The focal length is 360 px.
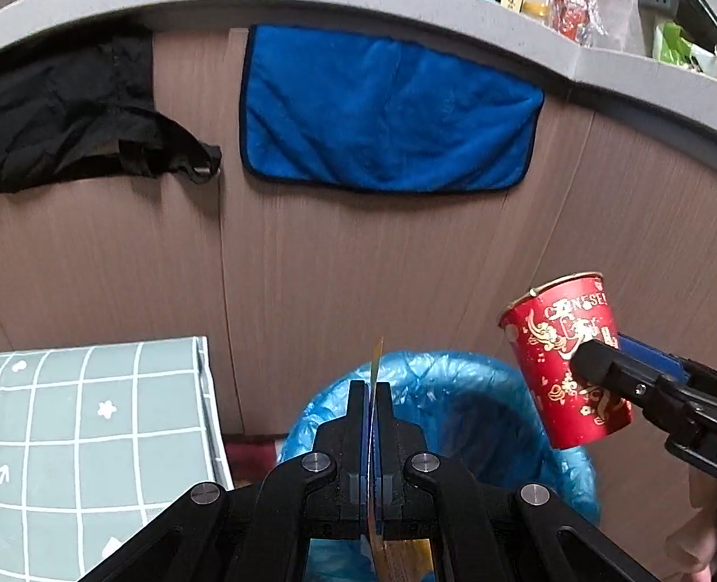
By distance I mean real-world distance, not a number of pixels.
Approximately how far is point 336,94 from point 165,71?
176 mm

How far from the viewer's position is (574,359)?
14.3cm

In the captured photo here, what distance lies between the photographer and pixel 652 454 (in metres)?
0.247

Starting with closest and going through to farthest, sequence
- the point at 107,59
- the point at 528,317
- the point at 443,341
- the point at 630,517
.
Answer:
the point at 528,317
the point at 107,59
the point at 630,517
the point at 443,341

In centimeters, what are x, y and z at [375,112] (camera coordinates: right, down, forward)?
(1.6, -17.9, 32.5)

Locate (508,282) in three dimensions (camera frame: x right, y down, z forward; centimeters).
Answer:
(22.8, -1.3, 50.8)

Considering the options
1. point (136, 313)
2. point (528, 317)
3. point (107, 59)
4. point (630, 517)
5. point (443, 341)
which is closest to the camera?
point (528, 317)

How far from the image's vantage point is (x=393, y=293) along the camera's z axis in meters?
0.487

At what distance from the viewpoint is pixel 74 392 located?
0.614 ft

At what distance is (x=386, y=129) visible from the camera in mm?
340

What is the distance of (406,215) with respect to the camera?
1.376 feet

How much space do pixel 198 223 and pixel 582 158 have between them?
1.523 ft

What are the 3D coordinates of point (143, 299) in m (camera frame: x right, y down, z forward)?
(-0.280, 0.010, 0.403)

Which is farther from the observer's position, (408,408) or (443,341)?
(443,341)

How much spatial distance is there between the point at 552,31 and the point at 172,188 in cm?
46.4

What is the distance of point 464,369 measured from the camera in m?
0.287

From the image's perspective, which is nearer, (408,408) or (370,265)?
(408,408)

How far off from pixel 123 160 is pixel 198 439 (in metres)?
0.285

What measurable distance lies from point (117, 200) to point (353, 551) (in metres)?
0.399

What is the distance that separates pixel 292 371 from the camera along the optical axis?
0.535m

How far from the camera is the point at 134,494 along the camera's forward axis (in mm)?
151

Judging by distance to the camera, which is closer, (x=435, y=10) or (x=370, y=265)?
(x=435, y=10)

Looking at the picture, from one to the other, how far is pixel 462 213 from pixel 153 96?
387 mm
